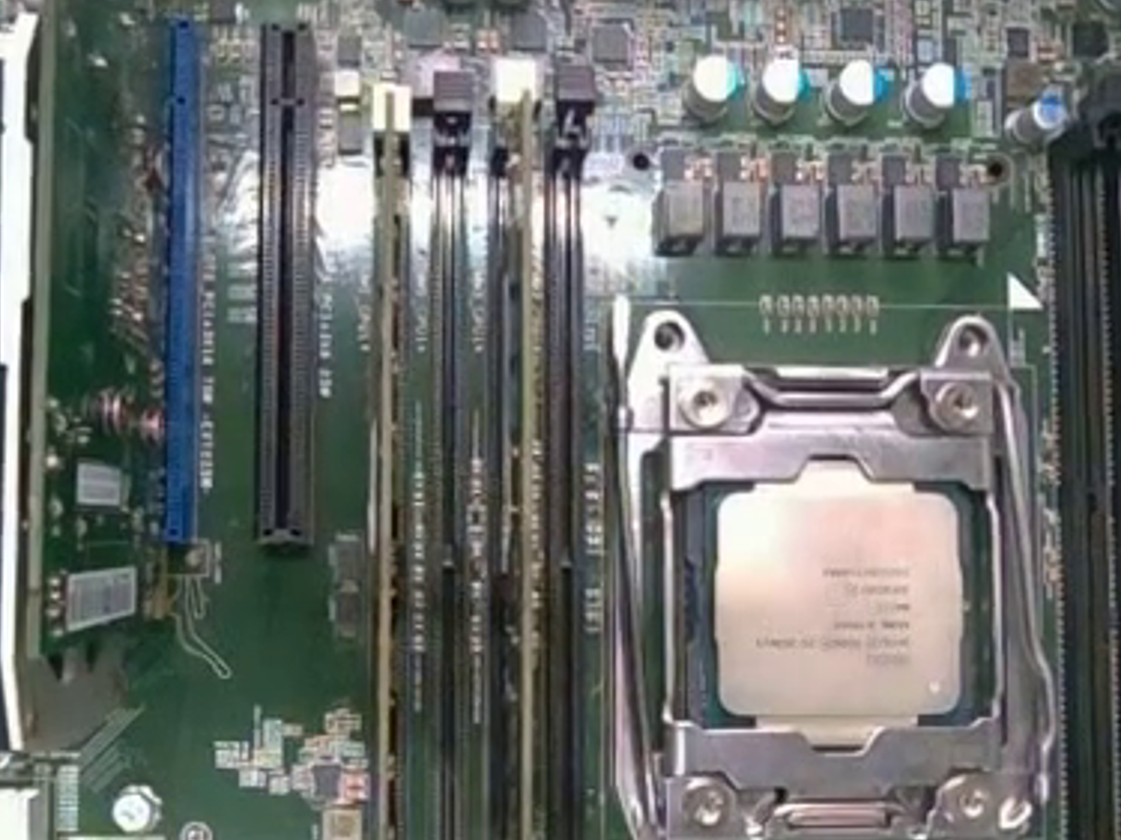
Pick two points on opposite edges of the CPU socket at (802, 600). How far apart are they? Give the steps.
Actual span ~ 7.5 cm
Endpoints: (614, 600), (1038, 600)
Span in pixels = 1038 - 614 = 424 px
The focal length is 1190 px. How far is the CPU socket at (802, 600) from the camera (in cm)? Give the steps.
Depth = focal length * actual span / span in pixels = 1190 * 7.5 / 424 = 21.0 cm
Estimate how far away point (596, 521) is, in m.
0.21
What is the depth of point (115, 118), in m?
0.16
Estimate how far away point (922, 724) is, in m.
0.21
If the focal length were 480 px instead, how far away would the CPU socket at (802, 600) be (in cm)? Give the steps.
Depth = focal length * actual span / span in pixels = 480 * 7.5 / 424 = 8.5 cm
